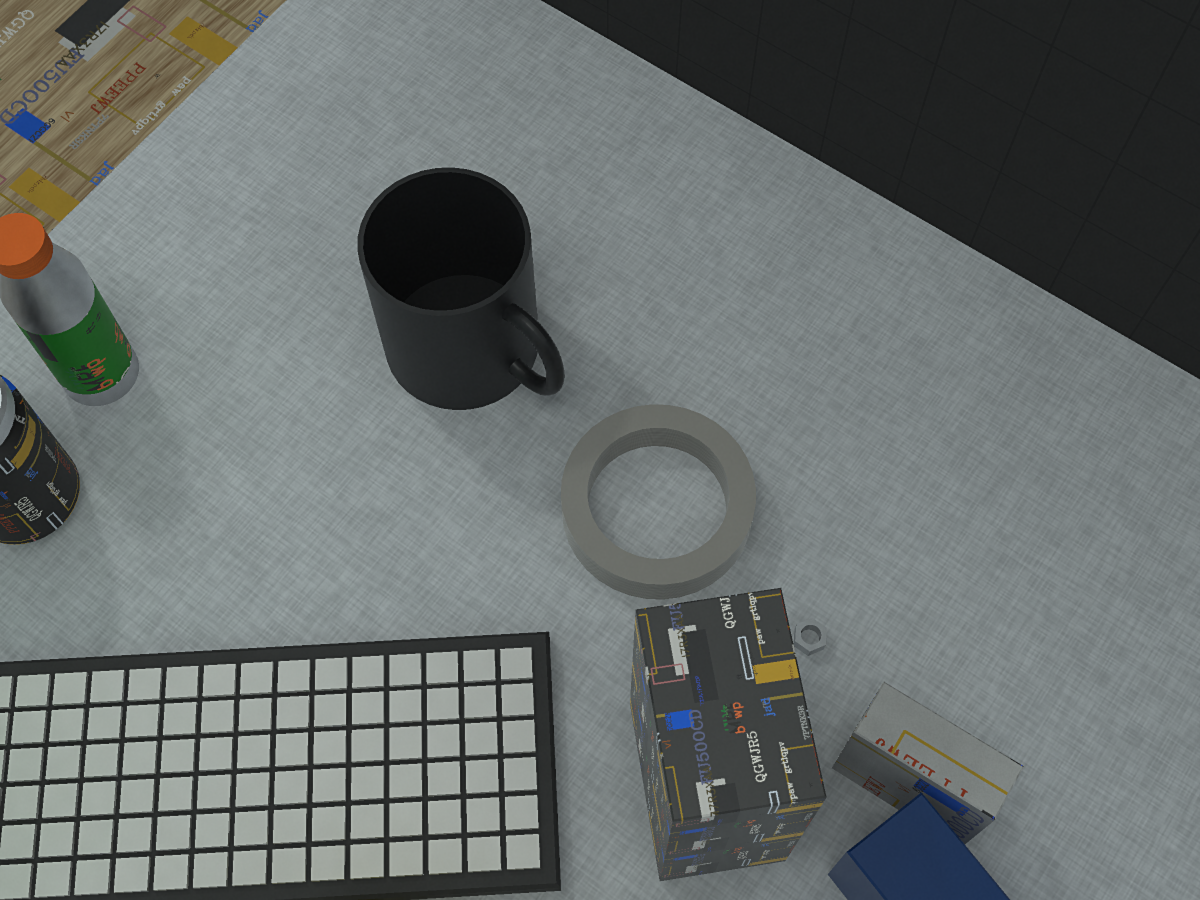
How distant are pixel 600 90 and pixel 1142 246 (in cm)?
34.1

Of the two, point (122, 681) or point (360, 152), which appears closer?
point (122, 681)

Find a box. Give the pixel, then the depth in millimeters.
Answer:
(722, 733), 628 millimeters

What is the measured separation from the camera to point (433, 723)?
775mm

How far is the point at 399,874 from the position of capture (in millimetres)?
741

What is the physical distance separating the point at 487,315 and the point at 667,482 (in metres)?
0.145

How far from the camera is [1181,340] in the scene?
2.798 ft

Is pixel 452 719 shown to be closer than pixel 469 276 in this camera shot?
Yes

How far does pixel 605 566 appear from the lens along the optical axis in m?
0.799

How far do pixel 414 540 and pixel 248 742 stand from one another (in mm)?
139

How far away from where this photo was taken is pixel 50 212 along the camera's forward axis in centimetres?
203.1

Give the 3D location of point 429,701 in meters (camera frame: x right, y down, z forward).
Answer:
(-0.087, 0.128, 0.776)

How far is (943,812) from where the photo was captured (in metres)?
0.729

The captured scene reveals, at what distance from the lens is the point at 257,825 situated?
0.751 m

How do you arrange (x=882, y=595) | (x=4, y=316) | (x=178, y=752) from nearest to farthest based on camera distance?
1. (x=178, y=752)
2. (x=882, y=595)
3. (x=4, y=316)

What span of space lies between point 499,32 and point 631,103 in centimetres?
10.0

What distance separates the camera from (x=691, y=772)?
62.2cm

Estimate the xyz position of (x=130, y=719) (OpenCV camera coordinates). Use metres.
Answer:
(-0.237, 0.136, 0.773)
